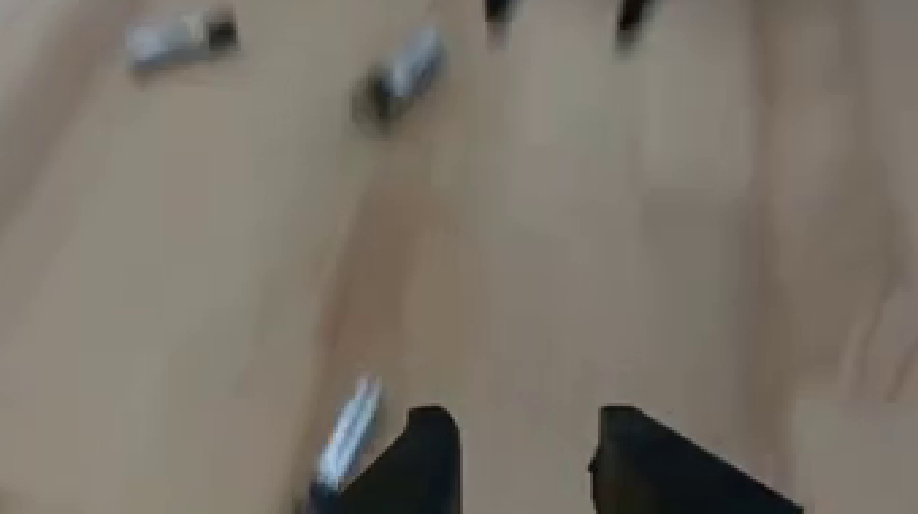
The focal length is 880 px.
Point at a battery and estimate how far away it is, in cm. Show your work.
Pixel: (169, 44)
Opposite edges: (125, 52), (237, 29)
Apparent span = √((237 - 125)² + (52 - 29)²) = 114 px
Real span ≈ 4.3 cm
Depth = focal length · real span / apparent span = 880 · 4.3 / 114 = 33.2 cm
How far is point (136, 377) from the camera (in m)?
0.25
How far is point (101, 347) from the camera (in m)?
0.26
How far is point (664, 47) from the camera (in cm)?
35.5
